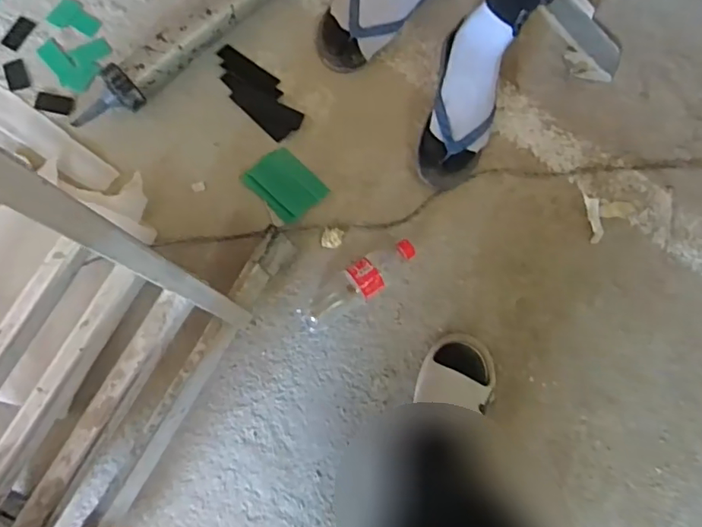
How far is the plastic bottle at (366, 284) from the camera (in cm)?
78.4
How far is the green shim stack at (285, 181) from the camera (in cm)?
79.7
